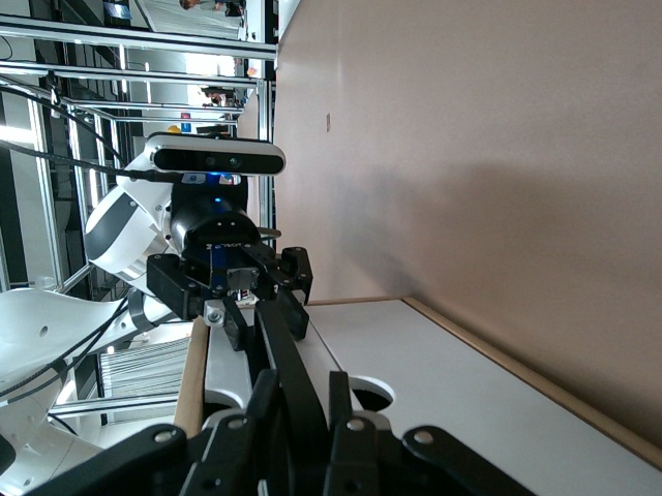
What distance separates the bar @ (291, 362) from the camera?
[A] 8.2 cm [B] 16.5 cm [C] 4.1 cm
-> [B]
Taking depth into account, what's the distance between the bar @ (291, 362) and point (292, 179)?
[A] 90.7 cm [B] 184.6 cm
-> [A]
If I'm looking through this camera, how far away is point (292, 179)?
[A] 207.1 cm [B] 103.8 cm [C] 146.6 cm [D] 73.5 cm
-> [B]
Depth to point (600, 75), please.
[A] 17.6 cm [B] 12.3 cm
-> [A]
